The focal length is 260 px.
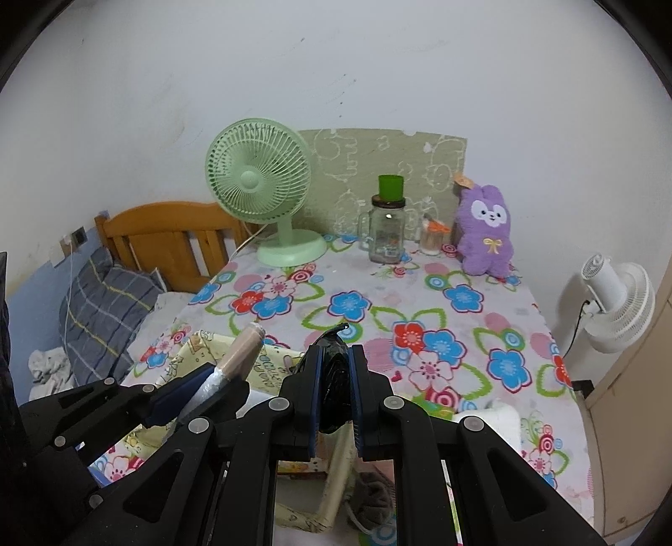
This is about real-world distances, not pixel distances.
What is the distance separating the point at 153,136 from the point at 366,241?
795 mm

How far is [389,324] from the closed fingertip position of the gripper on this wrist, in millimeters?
286

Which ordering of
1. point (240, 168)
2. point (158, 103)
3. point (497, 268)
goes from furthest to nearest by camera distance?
point (158, 103) > point (497, 268) > point (240, 168)

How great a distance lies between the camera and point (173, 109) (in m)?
0.541

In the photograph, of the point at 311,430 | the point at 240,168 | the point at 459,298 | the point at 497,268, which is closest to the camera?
the point at 311,430

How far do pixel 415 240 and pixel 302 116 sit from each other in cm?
42.7

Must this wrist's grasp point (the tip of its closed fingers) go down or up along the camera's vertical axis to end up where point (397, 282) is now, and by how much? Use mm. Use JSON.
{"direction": "up", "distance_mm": 46}

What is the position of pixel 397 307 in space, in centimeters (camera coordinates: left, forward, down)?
(-10.9, 43.4, 3.4)

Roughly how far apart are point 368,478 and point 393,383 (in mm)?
149

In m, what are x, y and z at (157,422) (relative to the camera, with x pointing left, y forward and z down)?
(0.090, 0.096, 0.069)

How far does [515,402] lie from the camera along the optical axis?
25.6 cm

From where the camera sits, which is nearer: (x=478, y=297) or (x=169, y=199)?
(x=478, y=297)

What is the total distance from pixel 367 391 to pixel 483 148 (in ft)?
2.069

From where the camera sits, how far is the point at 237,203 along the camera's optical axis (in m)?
0.448

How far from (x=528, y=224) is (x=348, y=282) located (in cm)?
51.7

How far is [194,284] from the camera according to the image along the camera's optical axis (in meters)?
0.903

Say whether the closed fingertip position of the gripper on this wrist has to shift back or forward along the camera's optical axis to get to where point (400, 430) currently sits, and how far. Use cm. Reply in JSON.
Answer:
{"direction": "back", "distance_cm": 6.2}

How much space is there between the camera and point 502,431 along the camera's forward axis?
20.5 cm

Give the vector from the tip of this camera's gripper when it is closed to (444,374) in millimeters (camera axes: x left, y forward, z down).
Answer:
(-149, 185, 81)

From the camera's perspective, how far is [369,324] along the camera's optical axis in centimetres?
40.5

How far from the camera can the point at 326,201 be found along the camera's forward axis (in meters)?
0.648

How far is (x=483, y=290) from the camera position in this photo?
1.501 feet

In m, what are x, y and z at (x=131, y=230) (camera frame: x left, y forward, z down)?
(0.844, 0.817, -0.237)

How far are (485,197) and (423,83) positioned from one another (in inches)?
11.88

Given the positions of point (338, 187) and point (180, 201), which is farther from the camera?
point (180, 201)

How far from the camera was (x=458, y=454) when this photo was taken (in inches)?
2.38

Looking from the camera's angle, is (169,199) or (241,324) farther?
(169,199)
